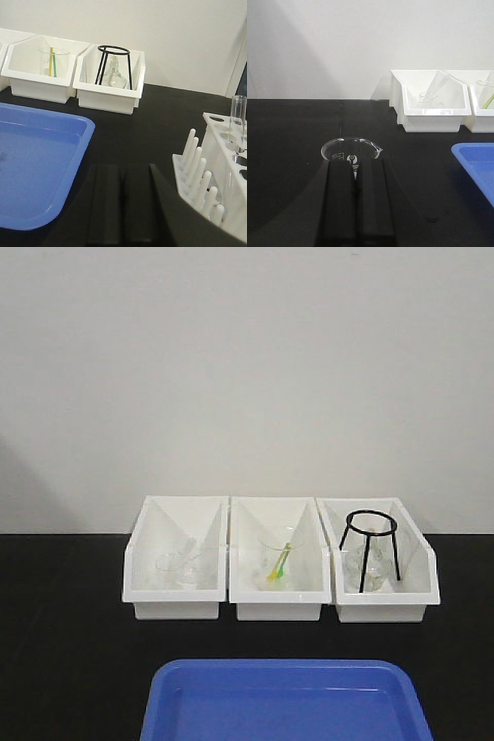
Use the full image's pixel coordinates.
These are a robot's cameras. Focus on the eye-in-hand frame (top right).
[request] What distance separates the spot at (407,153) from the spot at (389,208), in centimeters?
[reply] 45.9 cm.
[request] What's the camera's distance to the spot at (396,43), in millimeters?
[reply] 793 mm.
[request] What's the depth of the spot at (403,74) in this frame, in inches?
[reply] 30.3 in.
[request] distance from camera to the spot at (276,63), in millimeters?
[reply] 786 mm.
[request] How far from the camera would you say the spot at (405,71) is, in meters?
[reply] 0.768 m.
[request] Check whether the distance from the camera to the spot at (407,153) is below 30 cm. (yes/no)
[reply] No.
